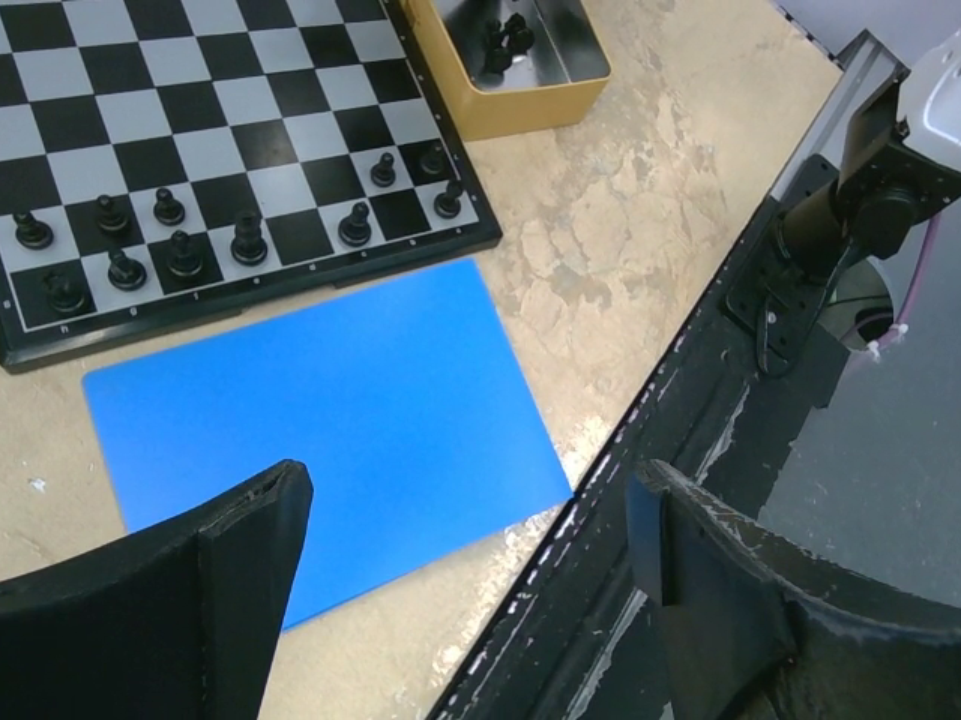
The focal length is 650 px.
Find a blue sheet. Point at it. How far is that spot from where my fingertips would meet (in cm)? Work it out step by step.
Where the fingertips would meet: pixel (475, 475), depth ≈ 14.8 cm
Blue sheet: pixel (370, 386), depth ≈ 36.9 cm
Forward = object depth − fingertip depth = 36.9 − 14.8 = 22.1 cm
Right of the fingertips ≈ -7.2 cm
Down from the fingertips ≈ -1.4 cm
Distance = √(forward² + right² + down²) = √(22.1² + (-7.2)² + (-1.4)²) = 23.3 cm
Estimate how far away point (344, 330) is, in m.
0.373
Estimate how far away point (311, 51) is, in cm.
41.3
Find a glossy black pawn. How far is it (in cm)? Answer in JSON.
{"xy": [33, 233], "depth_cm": 31.7}
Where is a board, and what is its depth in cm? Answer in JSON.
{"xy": [236, 104], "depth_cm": 38.4}
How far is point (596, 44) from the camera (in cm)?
45.9
